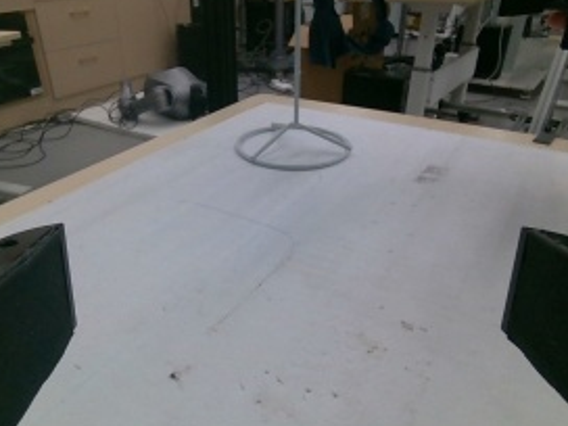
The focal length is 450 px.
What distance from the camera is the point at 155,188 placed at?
0.449 m

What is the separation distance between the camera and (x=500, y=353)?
274 mm

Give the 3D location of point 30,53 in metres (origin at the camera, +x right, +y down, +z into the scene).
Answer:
(-1.433, -0.905, 2.438)

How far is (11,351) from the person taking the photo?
0.064m

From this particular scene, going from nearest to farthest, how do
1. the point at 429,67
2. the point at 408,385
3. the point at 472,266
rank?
the point at 408,385 → the point at 472,266 → the point at 429,67

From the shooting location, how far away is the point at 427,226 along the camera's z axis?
1.309 feet

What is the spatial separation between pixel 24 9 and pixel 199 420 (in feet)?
9.041

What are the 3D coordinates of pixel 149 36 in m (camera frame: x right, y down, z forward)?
(-0.916, -1.198, 3.009)

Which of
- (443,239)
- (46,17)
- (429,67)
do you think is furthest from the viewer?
(46,17)

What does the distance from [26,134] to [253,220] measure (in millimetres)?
2467

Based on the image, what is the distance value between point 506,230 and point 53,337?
39.2 centimetres

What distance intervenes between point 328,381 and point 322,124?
0.431m

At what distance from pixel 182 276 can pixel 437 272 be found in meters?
0.187

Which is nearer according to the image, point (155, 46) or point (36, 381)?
point (36, 381)

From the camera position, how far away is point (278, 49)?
3472 mm

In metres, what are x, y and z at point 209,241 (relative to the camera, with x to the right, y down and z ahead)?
(-0.061, 0.023, 0.368)

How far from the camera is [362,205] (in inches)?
16.86

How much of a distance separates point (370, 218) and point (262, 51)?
3435 millimetres

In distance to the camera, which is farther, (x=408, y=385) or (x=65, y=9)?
(x=65, y=9)

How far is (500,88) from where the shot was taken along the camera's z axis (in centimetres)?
288.3

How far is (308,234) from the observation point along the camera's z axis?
380mm

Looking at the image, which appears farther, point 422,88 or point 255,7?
point 255,7

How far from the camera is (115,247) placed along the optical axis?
35.7 centimetres
